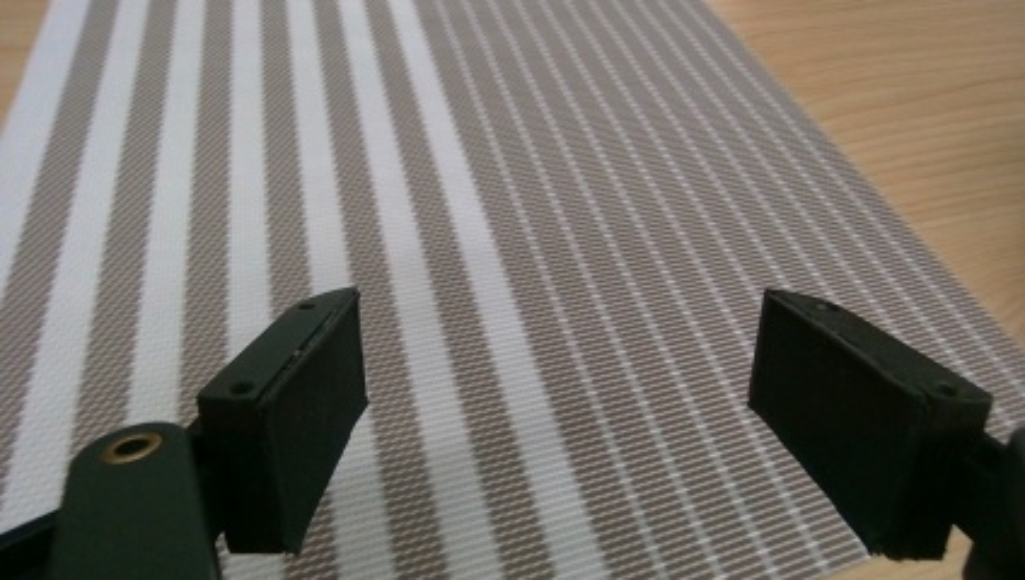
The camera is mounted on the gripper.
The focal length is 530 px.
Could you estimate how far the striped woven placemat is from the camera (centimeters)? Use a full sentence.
The z-distance from the camera to the striped woven placemat is 17.3 cm.
